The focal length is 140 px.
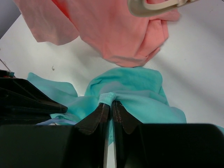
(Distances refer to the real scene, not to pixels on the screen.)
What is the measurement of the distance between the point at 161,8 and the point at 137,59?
0.298 meters

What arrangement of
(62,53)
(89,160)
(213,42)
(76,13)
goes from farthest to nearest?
1. (62,53)
2. (213,42)
3. (76,13)
4. (89,160)

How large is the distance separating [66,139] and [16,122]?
156 mm

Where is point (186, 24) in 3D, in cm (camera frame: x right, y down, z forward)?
(25.4, -19.6, 45.5)

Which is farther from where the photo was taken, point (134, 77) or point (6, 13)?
point (6, 13)

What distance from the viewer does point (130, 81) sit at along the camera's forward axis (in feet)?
1.494

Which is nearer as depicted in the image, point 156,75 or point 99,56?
point 156,75

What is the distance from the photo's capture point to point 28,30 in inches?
22.33

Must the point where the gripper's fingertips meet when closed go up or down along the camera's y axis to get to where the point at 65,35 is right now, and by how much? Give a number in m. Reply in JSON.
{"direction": "up", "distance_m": 0.136}

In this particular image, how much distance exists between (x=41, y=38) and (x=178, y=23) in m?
0.429

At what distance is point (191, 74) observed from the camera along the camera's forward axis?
442 millimetres

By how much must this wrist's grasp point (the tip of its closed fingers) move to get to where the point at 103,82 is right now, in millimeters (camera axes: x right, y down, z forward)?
(-26, -24, 332)

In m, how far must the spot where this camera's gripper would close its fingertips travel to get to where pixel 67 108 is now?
0.090

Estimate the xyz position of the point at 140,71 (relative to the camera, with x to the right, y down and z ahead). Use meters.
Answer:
(0.095, -0.037, 0.447)

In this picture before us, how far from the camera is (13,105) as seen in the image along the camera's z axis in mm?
155

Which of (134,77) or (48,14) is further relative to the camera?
(134,77)

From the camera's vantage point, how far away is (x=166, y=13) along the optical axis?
0.428 meters

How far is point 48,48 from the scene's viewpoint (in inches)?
21.46

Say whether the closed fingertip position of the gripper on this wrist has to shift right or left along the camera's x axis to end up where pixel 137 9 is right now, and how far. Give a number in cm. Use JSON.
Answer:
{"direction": "right", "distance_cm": 2.7}

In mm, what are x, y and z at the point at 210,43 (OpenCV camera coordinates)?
(321, -129, 438)

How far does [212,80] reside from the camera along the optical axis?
43.0cm

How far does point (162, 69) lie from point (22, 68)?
0.545 metres

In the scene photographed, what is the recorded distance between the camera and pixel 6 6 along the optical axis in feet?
1.821

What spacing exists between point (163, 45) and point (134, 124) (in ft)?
1.466

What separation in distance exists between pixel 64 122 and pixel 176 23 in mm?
473

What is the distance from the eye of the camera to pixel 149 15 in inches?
6.03

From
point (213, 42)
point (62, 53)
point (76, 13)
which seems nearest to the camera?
point (76, 13)
